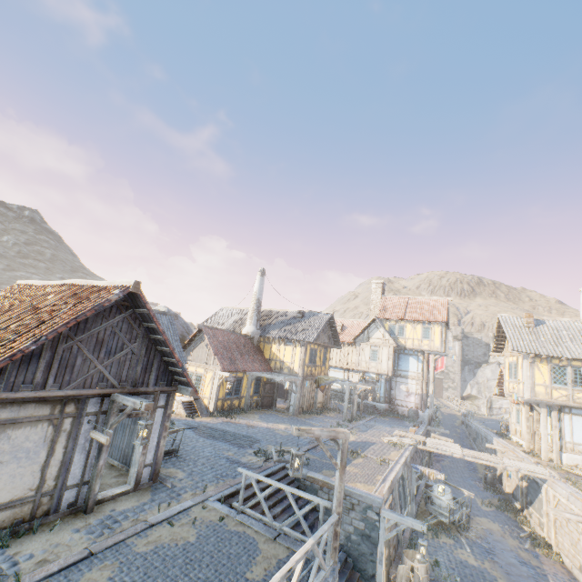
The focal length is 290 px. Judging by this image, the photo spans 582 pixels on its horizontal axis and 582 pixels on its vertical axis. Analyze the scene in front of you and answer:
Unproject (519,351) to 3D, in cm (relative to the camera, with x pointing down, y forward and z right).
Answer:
(415, 1995, 1568)

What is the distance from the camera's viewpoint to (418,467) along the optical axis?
51.4ft

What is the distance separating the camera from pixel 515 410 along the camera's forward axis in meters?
25.8

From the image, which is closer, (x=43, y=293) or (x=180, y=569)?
(x=180, y=569)

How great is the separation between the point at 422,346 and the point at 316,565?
89.3 feet

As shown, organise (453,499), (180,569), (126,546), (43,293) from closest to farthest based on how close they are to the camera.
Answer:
(180,569) < (126,546) < (43,293) < (453,499)

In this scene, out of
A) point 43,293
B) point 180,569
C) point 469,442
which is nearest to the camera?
point 180,569

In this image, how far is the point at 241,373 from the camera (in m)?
22.0

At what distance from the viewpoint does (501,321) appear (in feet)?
73.5

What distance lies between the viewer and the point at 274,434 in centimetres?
1709

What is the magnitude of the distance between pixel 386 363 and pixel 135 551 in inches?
1094

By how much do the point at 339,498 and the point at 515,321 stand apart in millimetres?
22086

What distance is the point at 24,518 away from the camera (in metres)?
6.63

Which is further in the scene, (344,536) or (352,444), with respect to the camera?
(352,444)

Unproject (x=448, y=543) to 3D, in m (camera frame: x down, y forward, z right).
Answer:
(12.49, 14.41, 7.81)

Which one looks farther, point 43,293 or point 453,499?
point 453,499

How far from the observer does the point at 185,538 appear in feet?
23.3

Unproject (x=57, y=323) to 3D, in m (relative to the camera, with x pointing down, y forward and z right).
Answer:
(0.73, 6.56, -5.26)

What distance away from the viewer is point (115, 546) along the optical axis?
21.5 ft

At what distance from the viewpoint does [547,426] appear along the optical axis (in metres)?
20.8

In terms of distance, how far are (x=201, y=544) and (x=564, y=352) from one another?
23.8 m

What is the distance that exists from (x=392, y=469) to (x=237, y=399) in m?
11.7

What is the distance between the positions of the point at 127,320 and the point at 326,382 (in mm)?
20004
